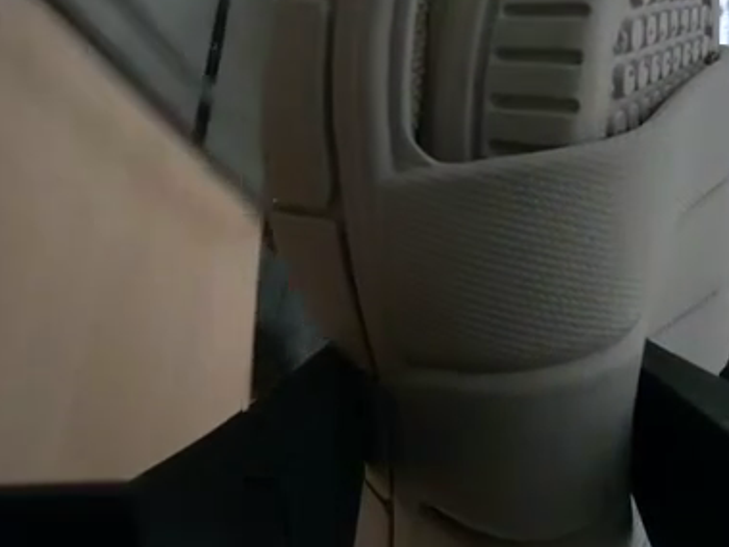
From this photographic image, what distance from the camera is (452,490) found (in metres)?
0.085

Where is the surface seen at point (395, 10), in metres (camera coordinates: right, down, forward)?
(0.004, -0.030, 0.071)

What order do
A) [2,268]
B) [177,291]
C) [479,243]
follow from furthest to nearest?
[177,291] > [2,268] > [479,243]

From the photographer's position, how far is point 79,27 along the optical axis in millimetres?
290

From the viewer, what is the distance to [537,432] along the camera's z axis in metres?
0.077

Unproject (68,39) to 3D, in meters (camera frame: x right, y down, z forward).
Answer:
(-0.128, -0.102, 0.282)

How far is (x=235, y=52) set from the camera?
9.225ft

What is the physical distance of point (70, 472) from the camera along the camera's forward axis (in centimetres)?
24.5

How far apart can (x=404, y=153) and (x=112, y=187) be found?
251 millimetres

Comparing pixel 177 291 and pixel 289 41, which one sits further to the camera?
pixel 177 291

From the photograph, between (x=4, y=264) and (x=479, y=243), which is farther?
(x=4, y=264)

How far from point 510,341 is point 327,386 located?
0.025m

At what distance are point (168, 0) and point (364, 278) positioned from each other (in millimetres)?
2626

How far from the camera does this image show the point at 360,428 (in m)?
0.091

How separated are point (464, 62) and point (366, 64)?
11 millimetres

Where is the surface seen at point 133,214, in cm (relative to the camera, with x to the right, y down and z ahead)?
(-10.7, -2.8, 30.4)

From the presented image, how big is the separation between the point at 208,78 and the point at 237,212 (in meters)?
2.366

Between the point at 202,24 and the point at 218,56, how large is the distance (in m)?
0.138

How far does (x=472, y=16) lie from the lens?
7.0 cm

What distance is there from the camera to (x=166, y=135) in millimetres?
338

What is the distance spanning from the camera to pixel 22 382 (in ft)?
0.766

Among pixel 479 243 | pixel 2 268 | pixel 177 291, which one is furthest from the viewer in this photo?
pixel 177 291

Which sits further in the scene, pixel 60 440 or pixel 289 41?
pixel 60 440
